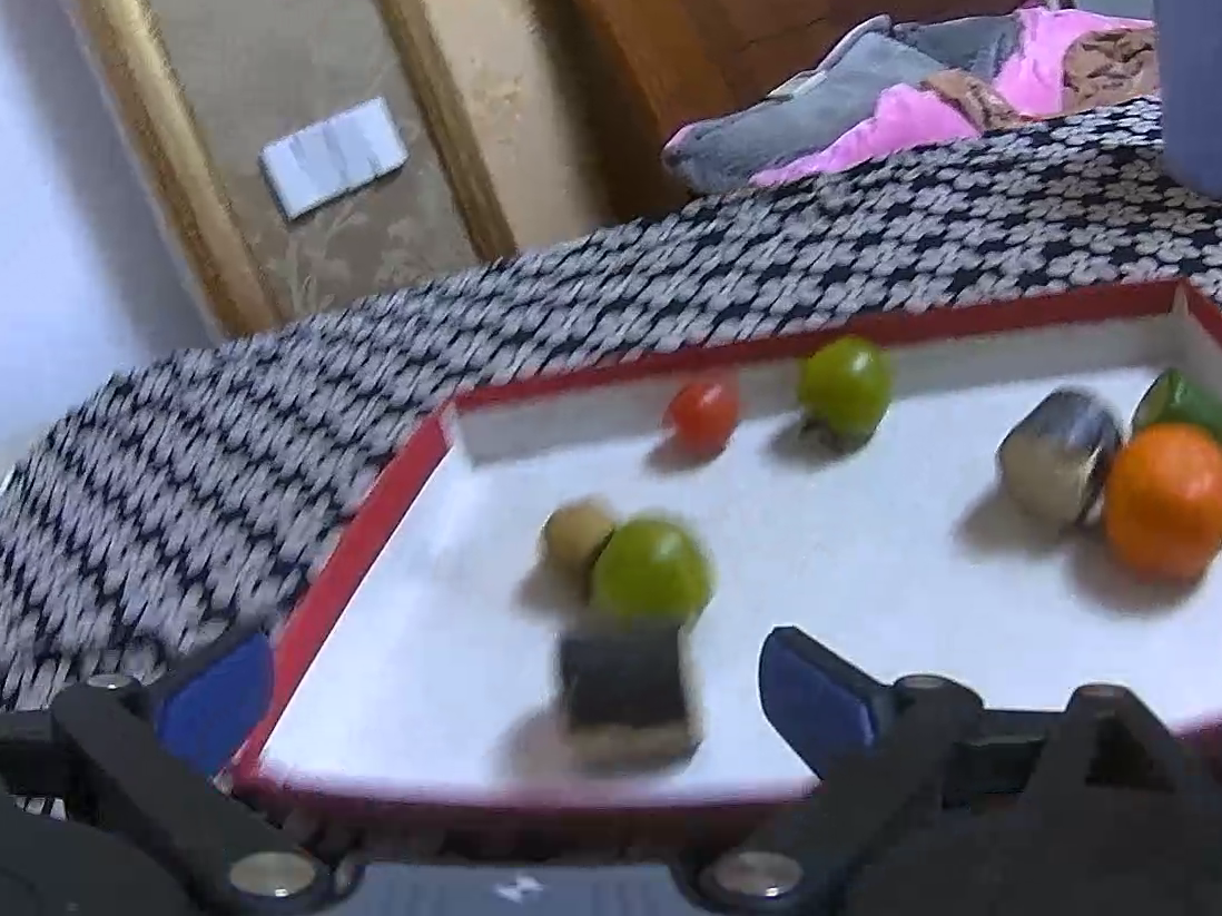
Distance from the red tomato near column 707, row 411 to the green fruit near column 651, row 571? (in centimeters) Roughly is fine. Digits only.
9
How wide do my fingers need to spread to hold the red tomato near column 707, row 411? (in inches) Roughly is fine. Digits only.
1
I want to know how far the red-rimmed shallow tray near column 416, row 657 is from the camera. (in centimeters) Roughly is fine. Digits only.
27
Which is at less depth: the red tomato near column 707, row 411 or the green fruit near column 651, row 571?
green fruit
